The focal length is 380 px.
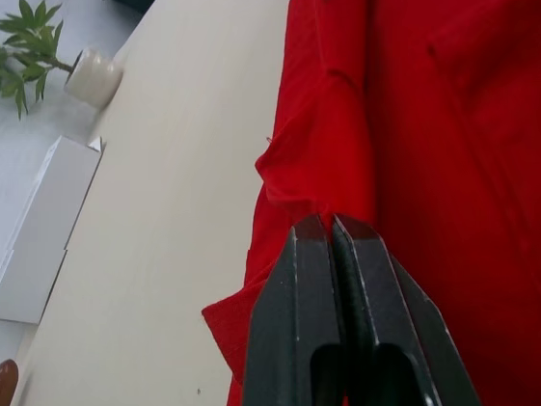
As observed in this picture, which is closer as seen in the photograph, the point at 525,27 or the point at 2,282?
the point at 525,27

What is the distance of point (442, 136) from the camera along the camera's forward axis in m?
0.117

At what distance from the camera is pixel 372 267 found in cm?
6.8

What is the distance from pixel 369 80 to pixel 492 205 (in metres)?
0.077

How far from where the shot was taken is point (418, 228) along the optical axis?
0.111 m

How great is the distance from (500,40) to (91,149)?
0.606 meters

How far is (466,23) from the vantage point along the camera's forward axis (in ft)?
0.403

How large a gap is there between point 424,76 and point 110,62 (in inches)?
29.79

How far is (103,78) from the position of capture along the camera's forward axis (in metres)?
0.741

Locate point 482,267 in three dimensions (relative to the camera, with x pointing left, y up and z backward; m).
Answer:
(-0.055, -0.017, -0.097)

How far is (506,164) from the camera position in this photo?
0.333 feet

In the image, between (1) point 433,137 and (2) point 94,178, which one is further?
(2) point 94,178

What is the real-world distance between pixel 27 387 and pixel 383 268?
0.525 metres

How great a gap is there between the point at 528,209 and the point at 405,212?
0.033m

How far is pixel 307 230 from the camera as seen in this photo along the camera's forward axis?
8.1 centimetres

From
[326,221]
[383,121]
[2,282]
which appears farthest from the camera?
[2,282]

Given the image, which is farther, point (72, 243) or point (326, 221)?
point (72, 243)

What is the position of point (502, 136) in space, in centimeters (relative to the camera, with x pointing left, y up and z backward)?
(-6.6, 1.9, -10.5)

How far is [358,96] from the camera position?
0.454ft

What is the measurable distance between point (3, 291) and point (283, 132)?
55.7cm

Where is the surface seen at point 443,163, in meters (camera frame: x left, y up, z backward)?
(-0.052, 0.012, -0.113)

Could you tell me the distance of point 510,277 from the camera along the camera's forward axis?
0.092m

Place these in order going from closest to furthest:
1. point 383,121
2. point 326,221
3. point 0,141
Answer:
point 326,221
point 383,121
point 0,141
